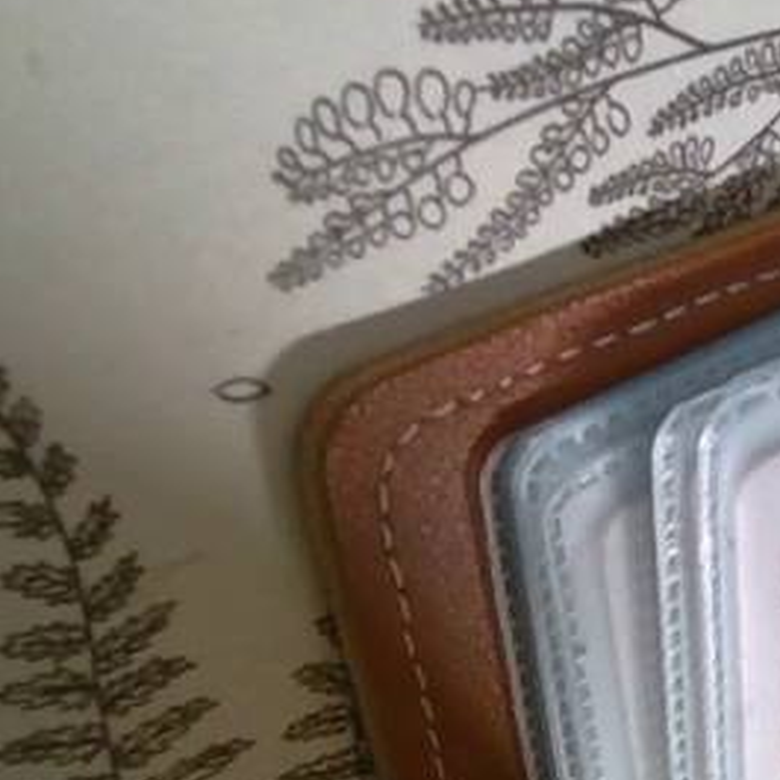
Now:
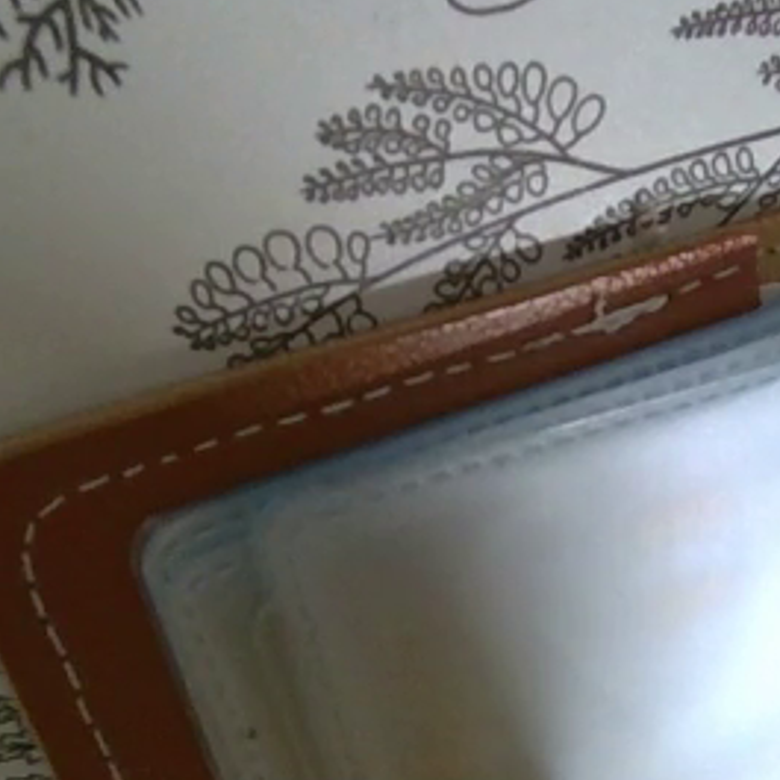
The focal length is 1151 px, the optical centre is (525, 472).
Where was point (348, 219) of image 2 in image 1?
[458, 65]
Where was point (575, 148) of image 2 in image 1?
[668, 14]
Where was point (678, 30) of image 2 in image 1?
out of view
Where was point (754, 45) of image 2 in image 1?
out of view
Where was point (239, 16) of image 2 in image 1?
out of view
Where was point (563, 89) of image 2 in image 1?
out of view
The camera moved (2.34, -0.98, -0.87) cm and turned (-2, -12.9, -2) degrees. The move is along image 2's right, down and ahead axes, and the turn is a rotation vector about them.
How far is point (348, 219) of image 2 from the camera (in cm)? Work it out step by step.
Same point in image 1: (458, 65)
Lens distortion: small
Without the rotation = (458, 65) rotated by (2, 12.9, 2) degrees = (735, 15)
Shift in x = 735 − 348 = 387 px
Pixels from centre = 735 − 525 = 210 px
Depth = (focal length × move right − pixels from centre × move ahead) ÷ shift = (1151 × 2.34 − 210 × (-0.87)) ÷ 387 = (2693.34 − (-182.7)) ÷ 387 = 2876.04 ÷ 387 = 7.4 cm
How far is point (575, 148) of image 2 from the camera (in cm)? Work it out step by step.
Same point in image 1: (668, 14)
Lens distortion: small
Without the rotation = (668, 14) rotated by (2, 12.9, 2) degrees = (966, -51)
Shift in x = 966 − 575 = 391 px
Pixels from centre = 966 − 525 = 441 px
Depth = (focal length × move right − pixels from centre × move ahead) ÷ shift = (1151 × 2.34 − 441 × (-0.87)) ÷ 391 = (2693.34 − (-383.67)) ÷ 391 = 3077.01 ÷ 391 = 7.9 cm
